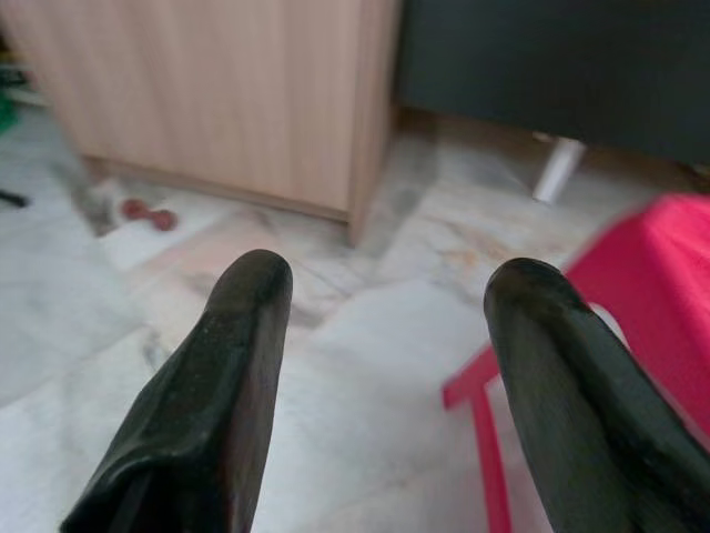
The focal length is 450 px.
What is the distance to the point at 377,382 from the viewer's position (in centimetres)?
72.8

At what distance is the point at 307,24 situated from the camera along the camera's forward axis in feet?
1.895

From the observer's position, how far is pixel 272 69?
640 millimetres

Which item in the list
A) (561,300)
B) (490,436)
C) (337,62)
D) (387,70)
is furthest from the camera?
(387,70)

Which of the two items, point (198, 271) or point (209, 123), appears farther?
point (198, 271)

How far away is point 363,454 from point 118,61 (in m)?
0.705

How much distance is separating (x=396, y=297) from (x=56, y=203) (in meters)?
0.711

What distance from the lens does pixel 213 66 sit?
2.165 ft

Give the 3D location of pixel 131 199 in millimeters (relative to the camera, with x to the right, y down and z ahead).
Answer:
(-449, -133, 887)

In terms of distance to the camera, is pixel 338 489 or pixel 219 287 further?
pixel 338 489

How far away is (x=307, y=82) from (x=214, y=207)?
393 mm

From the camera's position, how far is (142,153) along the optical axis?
0.842 meters

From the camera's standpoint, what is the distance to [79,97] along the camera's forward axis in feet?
2.547

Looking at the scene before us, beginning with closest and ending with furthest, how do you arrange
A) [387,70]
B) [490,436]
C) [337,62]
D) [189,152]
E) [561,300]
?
1. [561,300]
2. [490,436]
3. [337,62]
4. [387,70]
5. [189,152]

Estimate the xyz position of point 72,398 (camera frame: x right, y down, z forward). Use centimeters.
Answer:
(-43.5, 19.9, 68.2)

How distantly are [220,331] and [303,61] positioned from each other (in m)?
0.625

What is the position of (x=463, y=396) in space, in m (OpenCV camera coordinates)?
(0.149, 0.186, 0.646)

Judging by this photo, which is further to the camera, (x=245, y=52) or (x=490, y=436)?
(x=245, y=52)

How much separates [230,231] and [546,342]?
87.5 centimetres

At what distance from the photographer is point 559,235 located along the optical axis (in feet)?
3.149

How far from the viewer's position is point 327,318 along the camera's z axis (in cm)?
79.5

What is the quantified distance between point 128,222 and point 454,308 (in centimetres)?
65.6

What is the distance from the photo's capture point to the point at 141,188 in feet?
3.118
